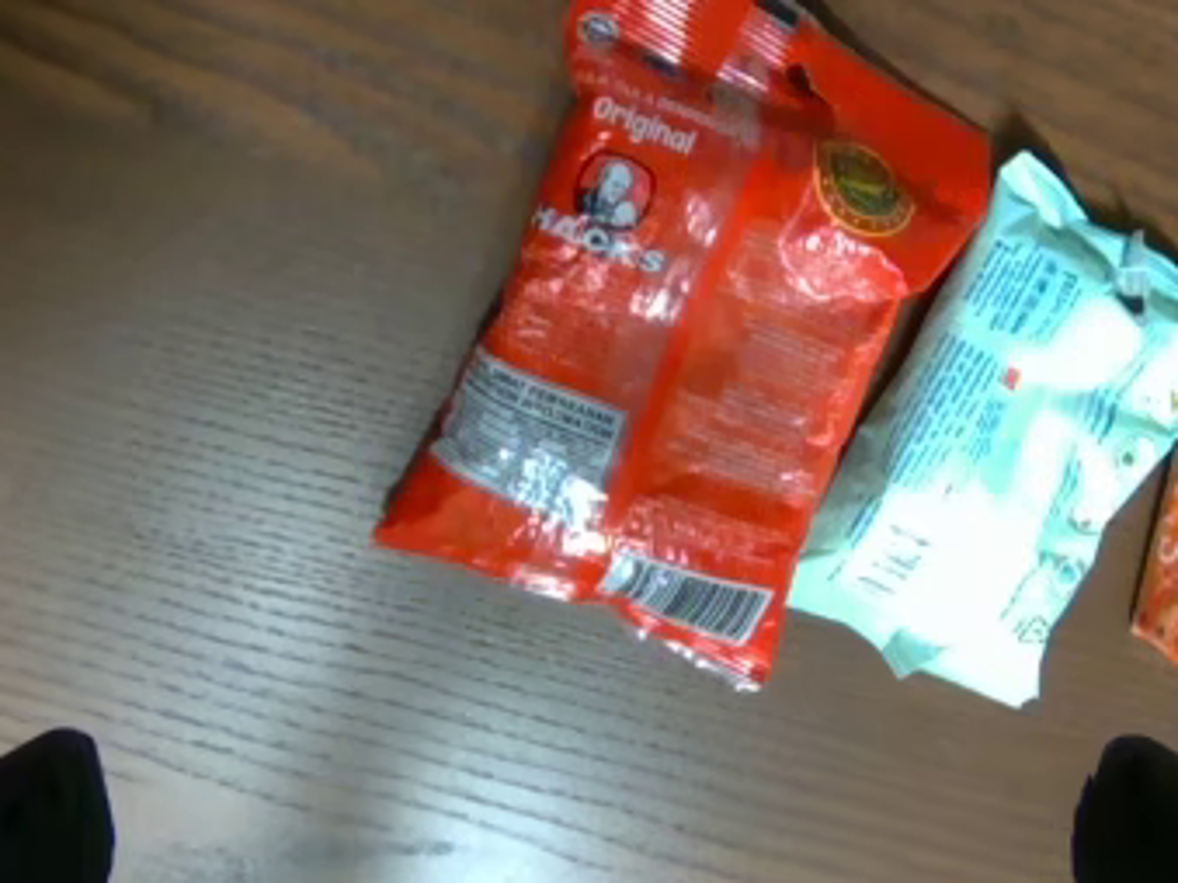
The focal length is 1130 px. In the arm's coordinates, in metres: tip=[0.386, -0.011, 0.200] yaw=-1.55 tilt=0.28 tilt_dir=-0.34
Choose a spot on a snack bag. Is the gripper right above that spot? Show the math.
Snack bag: pixel (766, 185)
Spot straight below the gripper: (504, 397)
Offset right in the image ≈ 0.059 m
Offset up in the image ≈ 0.049 m
Image right, in the arm's axes = (cos(yaw), sin(yaw)) = (cos(-1.55), sin(-1.55)) = (0.021, -1.000)
Image up, in the arm's axes = (-sin(yaw), cos(yaw)) = (1.000, 0.021)
Move = offset right × image right + offset up × image up = 0.059 × (0.021, -1.000) + 0.049 × (1.000, 0.021) = (0.050, -0.058) m
New position = tip + move = (0.386, -0.011) + (0.050, -0.058) = (0.436, -0.069) m
Distance to move = √(0.050² + (-0.058)²) = 0.077 m
Lined up (within 0.02 m)? 0.077 ≥ 0.02, so no
